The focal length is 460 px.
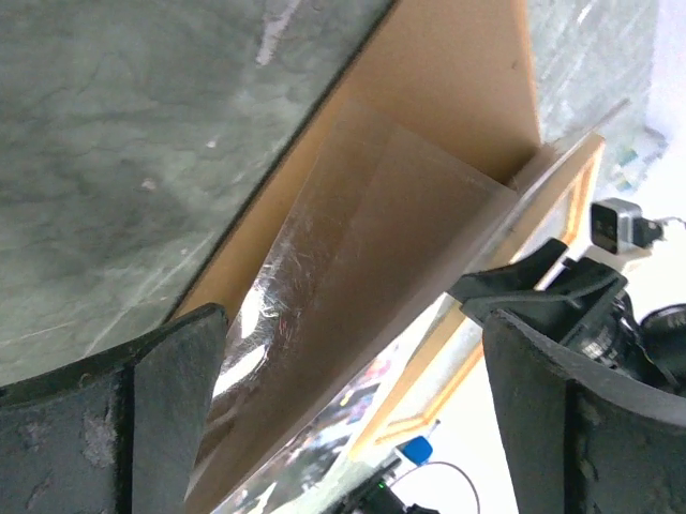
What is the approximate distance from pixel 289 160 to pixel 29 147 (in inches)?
3.26

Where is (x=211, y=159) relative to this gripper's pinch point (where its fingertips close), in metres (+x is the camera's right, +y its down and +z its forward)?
(-0.046, -0.050, 0.005)

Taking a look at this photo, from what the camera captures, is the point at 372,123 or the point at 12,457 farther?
the point at 372,123

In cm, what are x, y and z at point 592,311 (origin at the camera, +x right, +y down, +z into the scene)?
(19.7, 4.3, 35.2)

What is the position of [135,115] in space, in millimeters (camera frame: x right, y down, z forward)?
(-56, -38, 128)

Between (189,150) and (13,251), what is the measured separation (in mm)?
54

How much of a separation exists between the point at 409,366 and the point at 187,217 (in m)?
0.377

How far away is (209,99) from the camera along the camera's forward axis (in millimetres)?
140

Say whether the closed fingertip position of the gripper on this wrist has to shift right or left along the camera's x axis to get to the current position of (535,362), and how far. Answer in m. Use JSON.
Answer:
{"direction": "right", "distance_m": 0.039}

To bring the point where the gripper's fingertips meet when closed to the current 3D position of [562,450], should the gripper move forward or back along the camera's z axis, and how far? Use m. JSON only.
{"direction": "back", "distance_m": 0.065}

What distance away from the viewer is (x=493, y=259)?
481mm

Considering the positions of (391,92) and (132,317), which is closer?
(132,317)

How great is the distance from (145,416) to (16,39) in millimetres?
83

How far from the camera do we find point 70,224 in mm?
133

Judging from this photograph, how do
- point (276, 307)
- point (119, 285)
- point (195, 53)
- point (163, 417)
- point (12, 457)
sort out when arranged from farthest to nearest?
point (276, 307) → point (119, 285) → point (195, 53) → point (163, 417) → point (12, 457)

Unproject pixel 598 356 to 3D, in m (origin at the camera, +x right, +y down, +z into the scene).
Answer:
(0.219, 0.085, 0.381)

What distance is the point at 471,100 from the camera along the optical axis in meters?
0.247

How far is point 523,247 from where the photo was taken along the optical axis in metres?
0.499

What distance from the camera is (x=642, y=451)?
0.059m

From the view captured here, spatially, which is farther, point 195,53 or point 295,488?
point 295,488

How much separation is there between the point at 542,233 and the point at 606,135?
0.145 metres

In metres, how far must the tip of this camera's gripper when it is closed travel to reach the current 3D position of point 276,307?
0.074

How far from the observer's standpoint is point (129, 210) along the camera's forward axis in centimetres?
14.4

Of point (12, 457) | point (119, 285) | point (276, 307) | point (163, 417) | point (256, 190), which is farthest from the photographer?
point (276, 307)

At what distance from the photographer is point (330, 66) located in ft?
0.548

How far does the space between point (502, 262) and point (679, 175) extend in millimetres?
561

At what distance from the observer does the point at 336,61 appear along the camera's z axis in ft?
0.550
